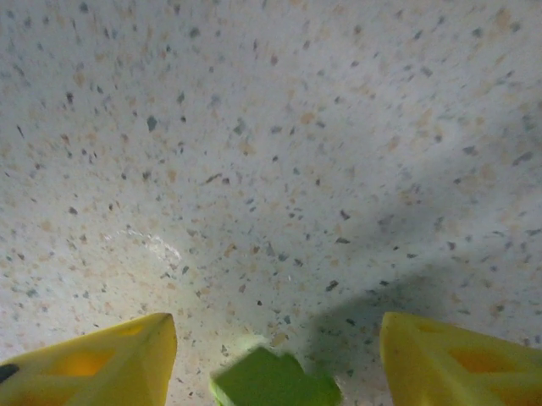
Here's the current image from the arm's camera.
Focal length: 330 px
[request] pointing at the lime green brick seen at <275, 383>: required horizontal and vertical move
I need it in centimeters. Answer in a sentence.
[reply] Depth aside, aligning with the lime green brick seen at <275, 383> needs a move of 0.0 centimetres to the left and 1.3 centimetres down.
